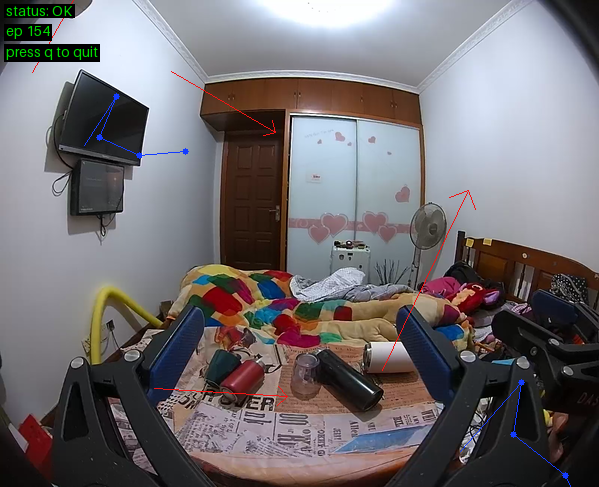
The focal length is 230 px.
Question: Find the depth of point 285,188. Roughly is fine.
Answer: It's 8 feet away.

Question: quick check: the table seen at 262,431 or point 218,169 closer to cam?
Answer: Pretty sure it's the table seen at 262,431.

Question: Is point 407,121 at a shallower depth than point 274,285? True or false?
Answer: false

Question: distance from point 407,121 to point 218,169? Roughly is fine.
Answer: Best guess: 8 feet.

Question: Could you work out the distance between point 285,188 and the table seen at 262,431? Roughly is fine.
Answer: About 7 feet apart.

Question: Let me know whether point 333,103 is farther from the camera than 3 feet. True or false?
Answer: true

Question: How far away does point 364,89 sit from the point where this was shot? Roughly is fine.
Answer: Approximately 7 feet.

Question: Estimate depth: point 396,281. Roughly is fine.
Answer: 8 feet.

